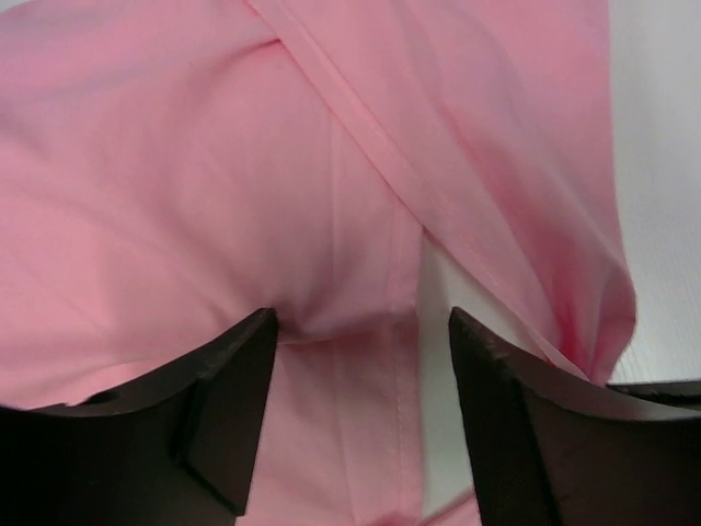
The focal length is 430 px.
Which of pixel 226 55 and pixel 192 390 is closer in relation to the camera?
pixel 192 390

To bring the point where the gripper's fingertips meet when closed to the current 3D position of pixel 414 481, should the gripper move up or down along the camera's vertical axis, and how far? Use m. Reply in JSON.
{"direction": "down", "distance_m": 0.064}

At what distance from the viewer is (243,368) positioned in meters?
0.111

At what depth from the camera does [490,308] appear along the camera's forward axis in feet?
0.522

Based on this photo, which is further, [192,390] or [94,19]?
[94,19]

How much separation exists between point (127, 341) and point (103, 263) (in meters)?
0.028

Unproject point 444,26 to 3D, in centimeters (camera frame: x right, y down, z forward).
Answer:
(3.2, -8.6, 15.4)

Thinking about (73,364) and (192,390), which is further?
(73,364)

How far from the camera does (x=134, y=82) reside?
0.145 m

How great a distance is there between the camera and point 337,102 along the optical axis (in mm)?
150

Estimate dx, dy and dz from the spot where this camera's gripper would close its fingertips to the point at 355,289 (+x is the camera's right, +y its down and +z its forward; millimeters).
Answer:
(-1, -10, 6)

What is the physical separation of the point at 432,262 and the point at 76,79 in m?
0.140

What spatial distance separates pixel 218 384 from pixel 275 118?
9.7cm

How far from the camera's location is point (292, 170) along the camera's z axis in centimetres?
15.2

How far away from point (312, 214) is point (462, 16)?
92 mm

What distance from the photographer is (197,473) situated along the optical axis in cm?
8.1

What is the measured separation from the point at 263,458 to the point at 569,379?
0.385 feet

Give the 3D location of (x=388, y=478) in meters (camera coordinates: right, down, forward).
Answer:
(0.012, 0.082, 0.162)

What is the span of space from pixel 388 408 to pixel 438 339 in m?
0.033

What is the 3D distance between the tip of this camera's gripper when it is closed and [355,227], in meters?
0.032

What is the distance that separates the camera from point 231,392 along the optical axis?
0.101 metres

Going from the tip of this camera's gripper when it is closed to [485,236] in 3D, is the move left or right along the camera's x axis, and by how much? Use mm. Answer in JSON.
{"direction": "right", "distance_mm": 46}

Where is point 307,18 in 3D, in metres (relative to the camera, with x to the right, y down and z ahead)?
(-0.017, -0.086, 0.148)

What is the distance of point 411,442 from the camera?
0.535 ft

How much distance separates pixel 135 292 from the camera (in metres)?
0.147
